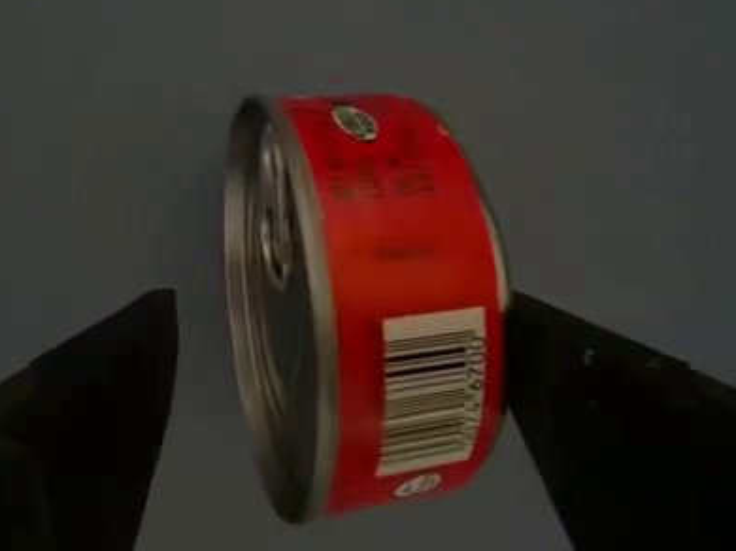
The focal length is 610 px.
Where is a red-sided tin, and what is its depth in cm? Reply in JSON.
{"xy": [365, 265], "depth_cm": 8.4}
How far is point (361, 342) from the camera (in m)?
0.08
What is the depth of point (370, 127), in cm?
9.5
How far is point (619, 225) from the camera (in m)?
0.19
